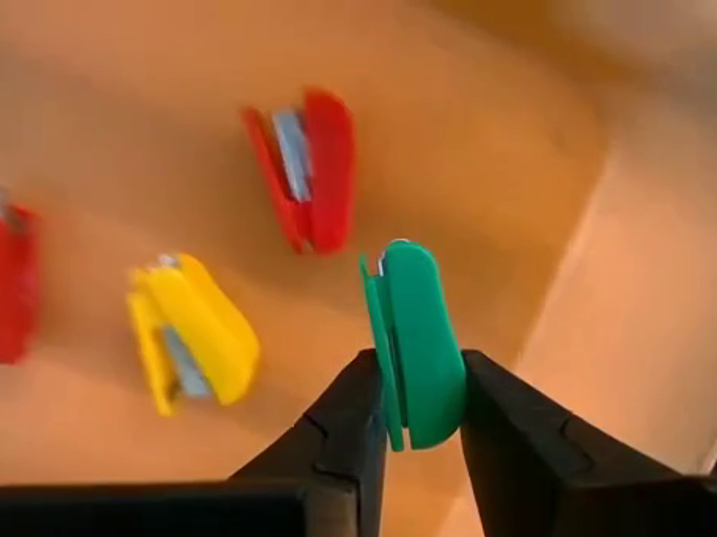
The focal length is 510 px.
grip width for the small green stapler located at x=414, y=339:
1.5 centimetres
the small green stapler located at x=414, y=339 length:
4.0 centimetres
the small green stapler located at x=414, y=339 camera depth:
9.5 centimetres
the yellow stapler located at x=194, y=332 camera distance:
12.9 centimetres
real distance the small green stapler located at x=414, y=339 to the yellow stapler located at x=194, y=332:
6.3 centimetres
